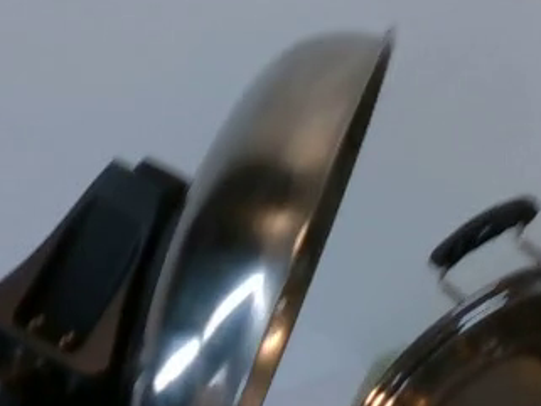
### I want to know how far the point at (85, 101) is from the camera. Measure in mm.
~879 millimeters

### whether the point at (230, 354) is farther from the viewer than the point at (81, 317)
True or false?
false

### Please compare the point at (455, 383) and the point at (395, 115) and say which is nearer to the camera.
the point at (455, 383)

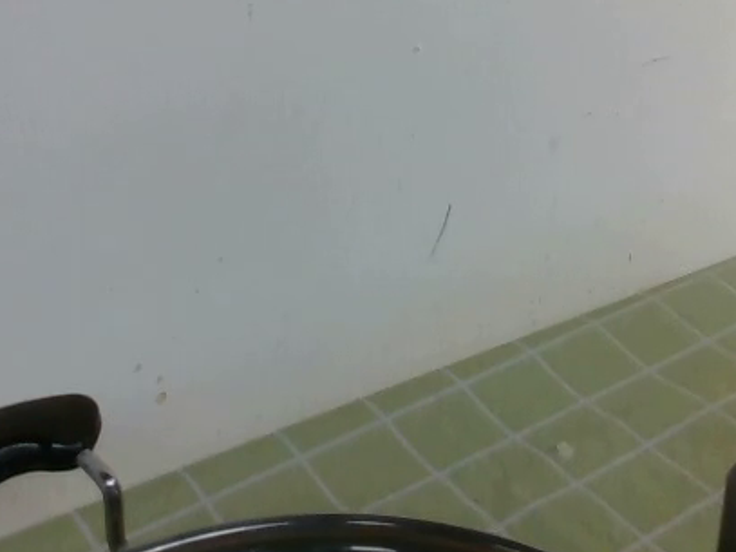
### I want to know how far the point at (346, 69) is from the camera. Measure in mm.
~458 millimeters

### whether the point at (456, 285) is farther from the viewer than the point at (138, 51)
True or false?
true

